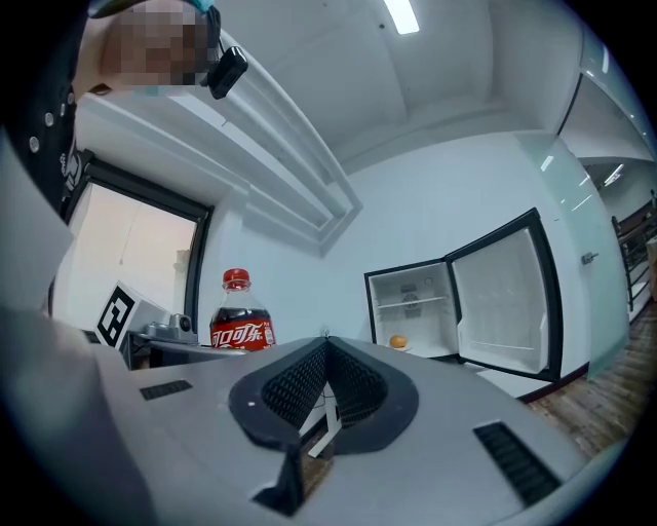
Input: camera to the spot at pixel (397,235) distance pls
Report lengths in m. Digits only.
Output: 1.201
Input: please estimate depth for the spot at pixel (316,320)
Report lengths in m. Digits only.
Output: 1.275
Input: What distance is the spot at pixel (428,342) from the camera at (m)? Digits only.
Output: 0.726
